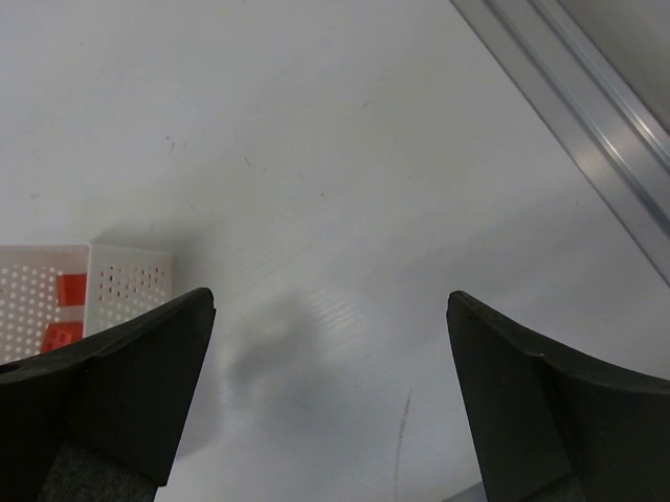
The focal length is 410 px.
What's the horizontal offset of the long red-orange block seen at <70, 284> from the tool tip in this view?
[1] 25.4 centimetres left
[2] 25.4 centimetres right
[1] 25.4 centimetres left
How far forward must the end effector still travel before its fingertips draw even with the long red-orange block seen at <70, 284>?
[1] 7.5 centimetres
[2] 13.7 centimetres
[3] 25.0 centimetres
[2] 13.7 centimetres
